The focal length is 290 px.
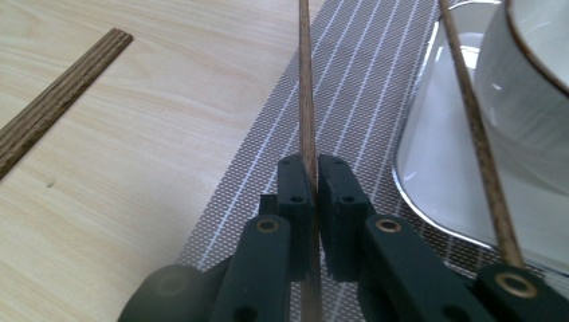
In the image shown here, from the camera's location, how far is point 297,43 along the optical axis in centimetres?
19.9

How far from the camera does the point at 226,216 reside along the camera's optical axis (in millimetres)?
146

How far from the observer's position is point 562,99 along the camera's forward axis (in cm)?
8.6

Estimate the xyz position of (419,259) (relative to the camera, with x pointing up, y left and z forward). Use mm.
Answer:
(-20, -27, 58)

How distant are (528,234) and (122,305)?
0.19m

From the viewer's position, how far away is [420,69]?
176 millimetres

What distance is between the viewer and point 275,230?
0.222 ft

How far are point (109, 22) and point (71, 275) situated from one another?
0.629 ft

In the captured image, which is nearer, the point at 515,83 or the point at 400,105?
the point at 515,83

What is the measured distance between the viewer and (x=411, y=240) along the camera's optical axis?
0.06 meters

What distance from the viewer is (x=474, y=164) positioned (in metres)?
0.15

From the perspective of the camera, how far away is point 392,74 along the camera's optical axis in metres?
0.18

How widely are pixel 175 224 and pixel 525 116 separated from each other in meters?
0.15

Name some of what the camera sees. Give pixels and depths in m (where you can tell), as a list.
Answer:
- placemat (363, 87): 0.176 m
- chopstick (306, 94)
- bowl (530, 87): 0.093 m

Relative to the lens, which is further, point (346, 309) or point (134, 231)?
point (134, 231)

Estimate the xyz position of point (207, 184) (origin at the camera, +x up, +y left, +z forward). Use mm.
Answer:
(-13, 41, 156)

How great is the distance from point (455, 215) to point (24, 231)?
21.8cm
